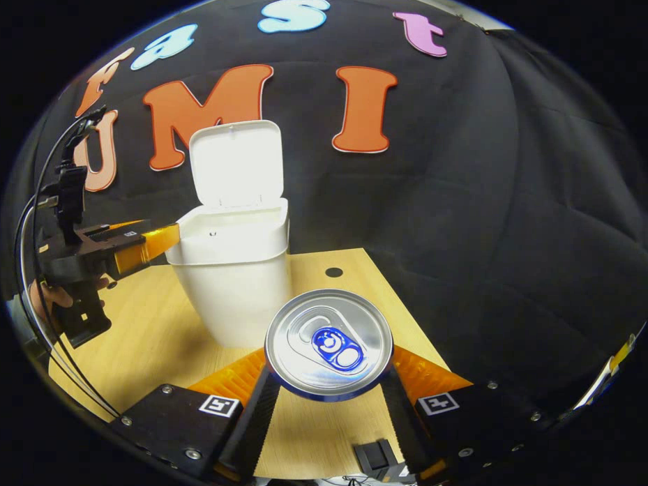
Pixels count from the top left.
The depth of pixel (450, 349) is 64.7 cm.
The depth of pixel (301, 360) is 9.6 cm.
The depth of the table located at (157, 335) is 38.7 cm.
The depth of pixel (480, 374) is 51.9 cm.
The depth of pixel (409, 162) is 58.1 cm.
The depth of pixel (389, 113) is 47.3 cm.
